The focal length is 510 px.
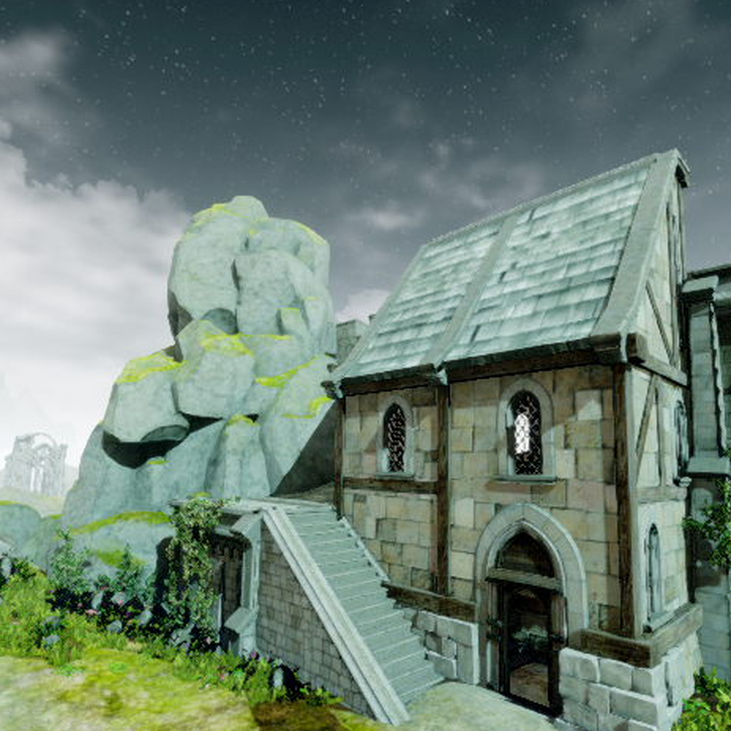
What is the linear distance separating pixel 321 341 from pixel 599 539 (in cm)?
1677

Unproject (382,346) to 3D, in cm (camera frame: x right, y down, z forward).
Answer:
(56, -54, 1572)

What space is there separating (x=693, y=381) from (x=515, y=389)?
16.6ft

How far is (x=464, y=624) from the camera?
36.0ft

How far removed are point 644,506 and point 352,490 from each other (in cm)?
777

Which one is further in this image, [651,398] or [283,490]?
[283,490]

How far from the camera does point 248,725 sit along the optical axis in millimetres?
9268

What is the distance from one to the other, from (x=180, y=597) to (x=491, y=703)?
10840 millimetres

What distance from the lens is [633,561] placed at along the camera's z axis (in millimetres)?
9057

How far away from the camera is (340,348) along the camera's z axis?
2365 cm

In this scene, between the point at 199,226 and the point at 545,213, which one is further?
the point at 199,226

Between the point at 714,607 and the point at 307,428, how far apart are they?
14.1 metres

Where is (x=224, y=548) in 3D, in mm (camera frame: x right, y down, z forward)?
(-4192, 5507, 14767)

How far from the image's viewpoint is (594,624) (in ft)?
30.7

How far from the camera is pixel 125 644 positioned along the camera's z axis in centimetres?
1241

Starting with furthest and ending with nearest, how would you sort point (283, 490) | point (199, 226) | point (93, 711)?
point (199, 226)
point (283, 490)
point (93, 711)

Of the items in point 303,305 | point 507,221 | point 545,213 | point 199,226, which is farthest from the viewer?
point 199,226

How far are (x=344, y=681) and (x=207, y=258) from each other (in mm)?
20958

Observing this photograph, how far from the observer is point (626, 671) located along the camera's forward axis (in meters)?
8.52

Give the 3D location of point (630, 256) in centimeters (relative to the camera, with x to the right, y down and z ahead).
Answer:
(592, -239, 1140)

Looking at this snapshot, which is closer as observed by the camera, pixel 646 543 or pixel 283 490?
pixel 646 543

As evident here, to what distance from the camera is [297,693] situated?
10.4 metres

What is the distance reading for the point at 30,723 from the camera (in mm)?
8981
